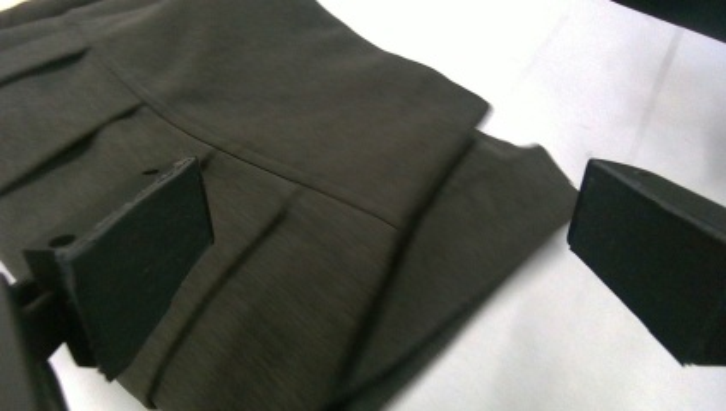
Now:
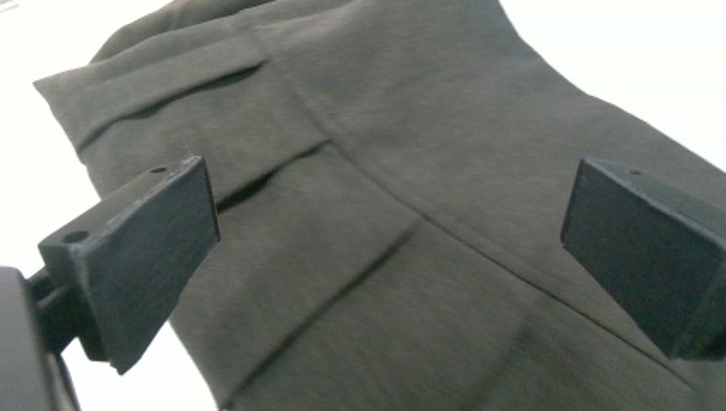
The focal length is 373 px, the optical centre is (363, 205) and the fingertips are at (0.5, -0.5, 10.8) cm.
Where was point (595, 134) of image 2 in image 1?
[376, 77]
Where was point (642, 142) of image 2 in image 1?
[412, 78]
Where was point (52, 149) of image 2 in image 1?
out of view
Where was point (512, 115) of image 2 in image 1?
[311, 71]
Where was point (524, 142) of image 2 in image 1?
[319, 90]
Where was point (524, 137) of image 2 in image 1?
[319, 86]
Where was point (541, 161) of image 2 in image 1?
[331, 102]
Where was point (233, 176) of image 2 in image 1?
[56, 139]
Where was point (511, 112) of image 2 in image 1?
[310, 69]
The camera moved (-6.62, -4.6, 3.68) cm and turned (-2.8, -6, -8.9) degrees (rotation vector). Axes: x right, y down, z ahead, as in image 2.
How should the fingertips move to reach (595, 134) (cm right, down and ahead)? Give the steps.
In image 1: (376, 77)
Lens distortion: small
Corrected for the turn = (376, 77) rotated by (2.8, 6, 8.9) degrees = (438, 61)
Parallax in x = 438 - 595 = -157 px
Pixels from centre = 438 - 363 = 75 px
Depth = (focal length × move right - pixels from centre × move ahead) / parallax = (373 × (-6.62) - 75 × 3.68) / (-157) = (-2469.26 - 276) / (-157) = -2745.26 / (-157) = 17.5 cm
Right of the camera = (x - centre x) × depth / focal length = (595 - 363) × 17.5 / 373 = 10.9 cm
Down from the camera = (y - centre y) × depth / focal length = (134 - 205) × 17.5 / 373 = -3.3 cm
Offset = (right, down, depth) - fingertips = (10.9, -3.3, 17.5) - (0.5, -0.5, 10.8) = (10.4, -2.8, 6.7) cm
Between the fingers? no
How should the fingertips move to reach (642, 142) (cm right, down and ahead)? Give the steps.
In image 1: (412, 78)
Lens distortion: small
Corrected for the turn = (412, 78) rotated by (2.8, 6, 8.9) degrees = (475, 67)
Parallax in x = 475 - 642 = -167 px
Pixels from centre = 475 - 363 = 112 px
Depth = (focal length × move right - pixels from centre × move ahead) / parallax = (373 × (-6.62) - 112 × 3.68) / (-167) = (-2469.26 - 412.16) / (-167) = -2881.42 / (-167) = 17.3 cm
Right of the camera ≈ 13.2 cm
Down from the camera ≈ -2.9 cm
Offset = (right, down, depth) - fingertips = (13.2, -2.9, 17.3) - (0.5, -0.5, 10.8) = (12.7, -2.4, 6.5) cm
Between the fingers? no
